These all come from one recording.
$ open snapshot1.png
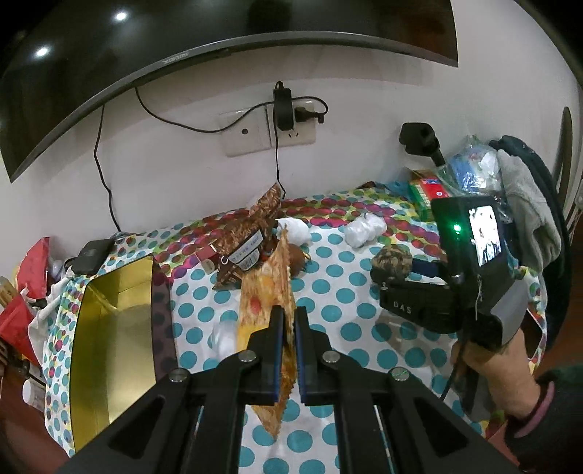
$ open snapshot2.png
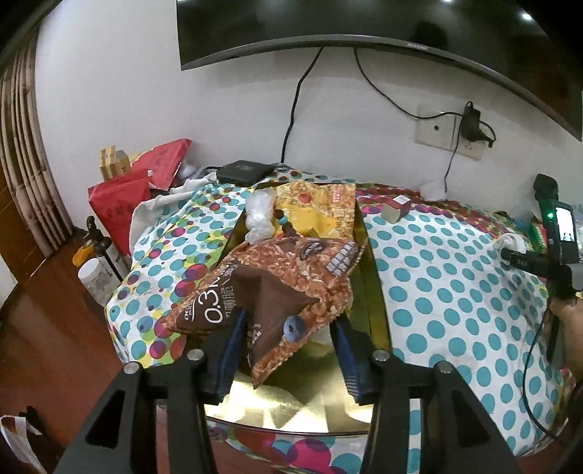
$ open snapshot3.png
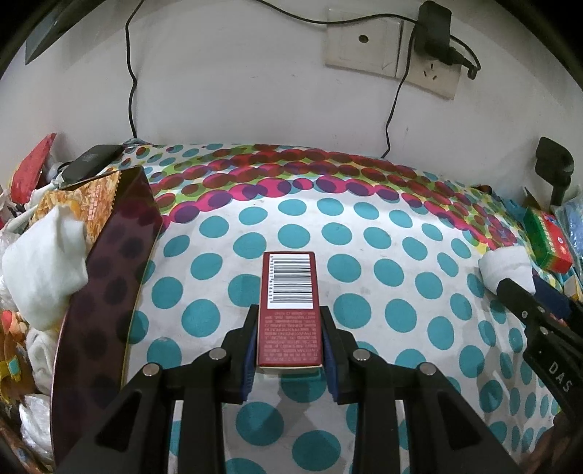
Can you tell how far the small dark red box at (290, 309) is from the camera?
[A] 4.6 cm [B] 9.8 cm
[B] 9.8 cm
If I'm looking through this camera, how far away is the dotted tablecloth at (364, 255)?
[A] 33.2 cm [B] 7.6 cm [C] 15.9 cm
[C] 15.9 cm
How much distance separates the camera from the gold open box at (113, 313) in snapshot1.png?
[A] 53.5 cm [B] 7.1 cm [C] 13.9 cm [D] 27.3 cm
[D] 27.3 cm
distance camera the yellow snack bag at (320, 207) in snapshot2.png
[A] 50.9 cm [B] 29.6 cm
[B] 29.6 cm
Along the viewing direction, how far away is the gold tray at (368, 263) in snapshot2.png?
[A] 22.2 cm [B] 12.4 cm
[A] 22.2 cm
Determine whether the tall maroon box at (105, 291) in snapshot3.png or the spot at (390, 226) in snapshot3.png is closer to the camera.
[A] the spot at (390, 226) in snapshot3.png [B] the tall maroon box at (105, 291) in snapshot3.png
[B] the tall maroon box at (105, 291) in snapshot3.png
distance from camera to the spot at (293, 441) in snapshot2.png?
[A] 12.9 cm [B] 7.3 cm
[A] 12.9 cm
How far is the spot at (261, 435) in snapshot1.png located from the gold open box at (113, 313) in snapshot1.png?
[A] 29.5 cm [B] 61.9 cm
[A] 29.5 cm
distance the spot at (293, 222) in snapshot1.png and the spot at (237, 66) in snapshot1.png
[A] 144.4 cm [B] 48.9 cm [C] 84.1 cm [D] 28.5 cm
[D] 28.5 cm
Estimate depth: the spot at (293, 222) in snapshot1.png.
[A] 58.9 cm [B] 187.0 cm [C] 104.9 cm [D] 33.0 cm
[D] 33.0 cm
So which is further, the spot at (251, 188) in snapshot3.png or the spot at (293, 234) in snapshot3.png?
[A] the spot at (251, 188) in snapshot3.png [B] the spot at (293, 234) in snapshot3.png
[A] the spot at (251, 188) in snapshot3.png
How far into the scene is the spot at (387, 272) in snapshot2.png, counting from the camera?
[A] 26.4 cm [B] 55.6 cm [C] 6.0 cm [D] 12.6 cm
[A] 26.4 cm
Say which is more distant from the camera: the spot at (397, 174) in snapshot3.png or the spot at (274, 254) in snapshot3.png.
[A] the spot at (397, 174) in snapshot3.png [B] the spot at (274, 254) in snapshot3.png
[A] the spot at (397, 174) in snapshot3.png
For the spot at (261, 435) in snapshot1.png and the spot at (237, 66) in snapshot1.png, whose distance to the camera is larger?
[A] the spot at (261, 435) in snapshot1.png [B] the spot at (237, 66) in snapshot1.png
[B] the spot at (237, 66) in snapshot1.png
